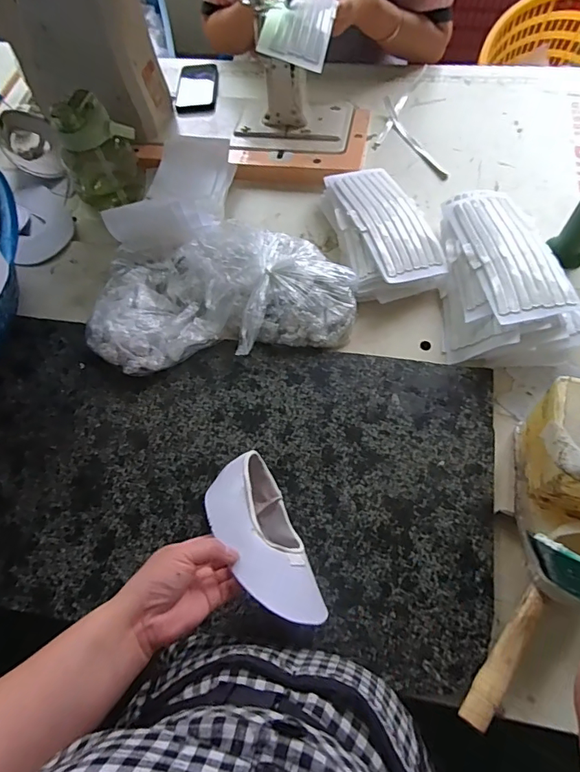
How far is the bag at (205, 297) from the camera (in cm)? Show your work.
Endpoints: (86, 325), (355, 285)
True size ~ 39.6 cm
Size in the image = sqrt((355 - 86)**2 + (325 - 285)**2) = 272 px
Focal length ~ 470 px
Distance = focal length * true size / size in the image = 470 * 39.6 / 272 = 68.4 cm
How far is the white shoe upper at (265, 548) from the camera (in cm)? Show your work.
Endpoints: (241, 454), (314, 626)
True size ~ 19.7 cm
Size in the image = sqrt((314 - 241)**2 + (626 - 454)**2) = 187 px
Distance = focal length * true size / size in the image = 470 * 19.7 / 187 = 49.5 cm
